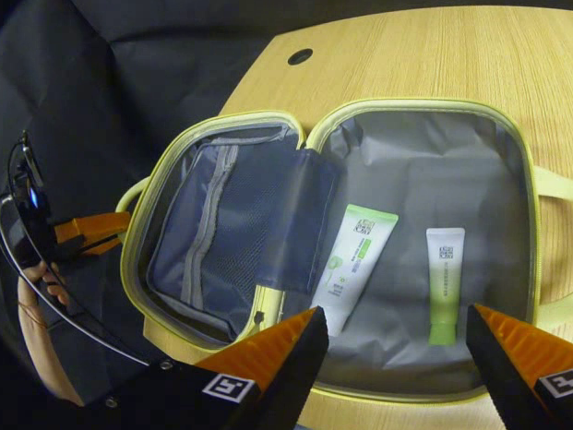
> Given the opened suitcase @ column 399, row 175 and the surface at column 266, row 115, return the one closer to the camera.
opened suitcase @ column 399, row 175
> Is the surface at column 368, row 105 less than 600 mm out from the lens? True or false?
true
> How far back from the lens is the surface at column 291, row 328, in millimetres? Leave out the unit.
135
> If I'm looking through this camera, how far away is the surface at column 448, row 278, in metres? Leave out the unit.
0.24
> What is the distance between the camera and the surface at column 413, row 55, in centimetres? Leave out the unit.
38
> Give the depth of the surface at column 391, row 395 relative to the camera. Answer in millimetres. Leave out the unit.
167
